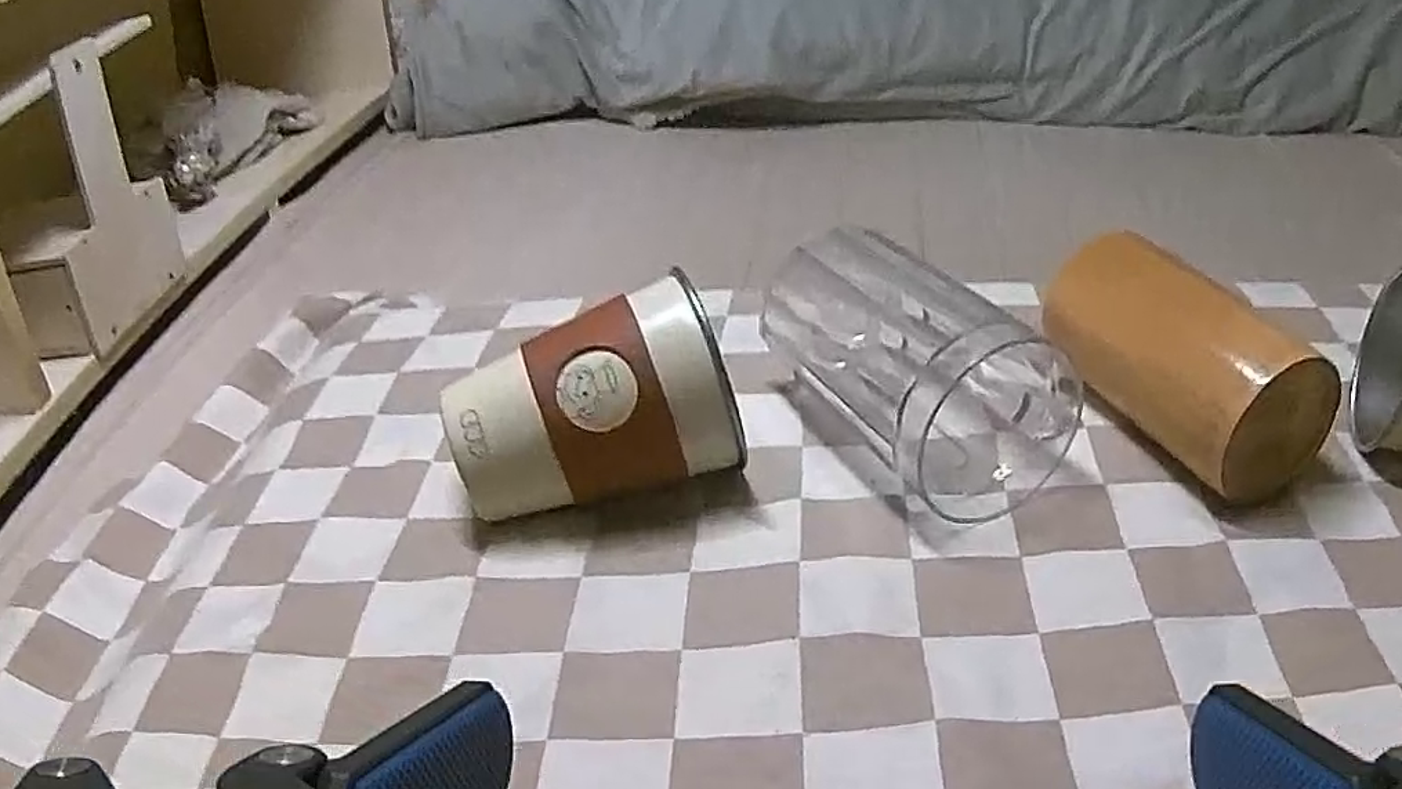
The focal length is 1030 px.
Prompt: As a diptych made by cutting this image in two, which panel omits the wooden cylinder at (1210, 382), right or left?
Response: Left

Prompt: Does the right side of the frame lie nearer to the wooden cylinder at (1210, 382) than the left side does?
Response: Yes

